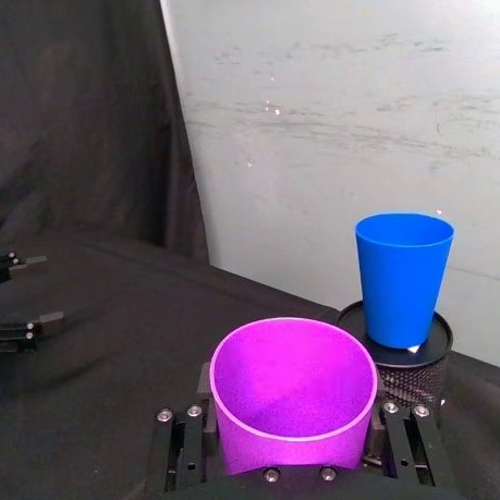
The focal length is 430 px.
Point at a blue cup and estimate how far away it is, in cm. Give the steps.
Location: (392, 315)
Edges: (404, 214), (404, 348)
Span in the image = 348 - 214 = 134 px
True span ≈ 9.6 cm
Distance = focal length · true span / span in the image = 430 · 9.6 / 134 = 30.8 cm
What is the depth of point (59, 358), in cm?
46.7
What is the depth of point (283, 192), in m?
0.878
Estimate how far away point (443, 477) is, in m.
0.116
